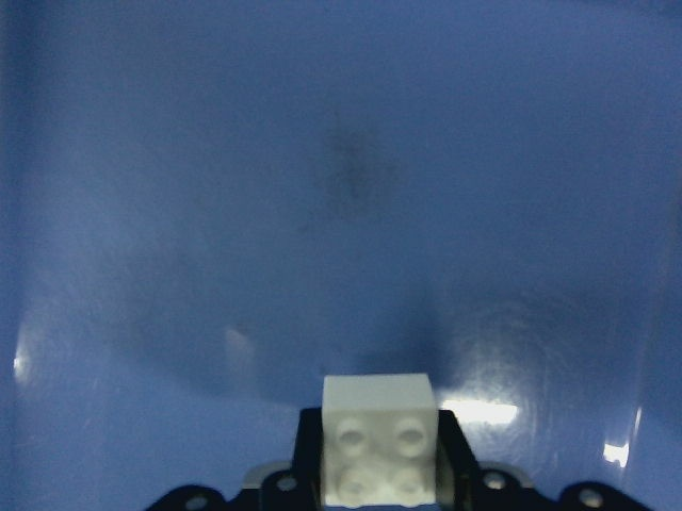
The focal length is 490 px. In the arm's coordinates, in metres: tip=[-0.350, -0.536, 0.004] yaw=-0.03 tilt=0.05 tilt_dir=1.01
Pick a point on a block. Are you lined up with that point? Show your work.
Block: at (379, 417)
Spot straight below the gripper: (382, 434)
Error right in the image ≈ -0.002 m
Error up in the image ≈ 0.015 m
Image right, in the arm's axes = (cos(yaw), sin(yaw)) = (cos(-0.03), sin(-0.03)) = (1.000, -0.030)
Image up, in the arm's axes = (-sin(yaw), cos(yaw)) = (0.030, 1.000)
Move = error right × image right + error up × image up = -0.002 × (1.000, -0.030) + 0.015 × (0.030, 1.000) = (-0.002, 0.015) m
Goal = tip + move = (-0.350, -0.536) + (-0.002, 0.015) = (-0.352, -0.521) m
Length of the move = √((-0.002)² + 0.015²) = 0.015 m
Lined up (within 0.02 m)? 0.015 < 0.02, so yes
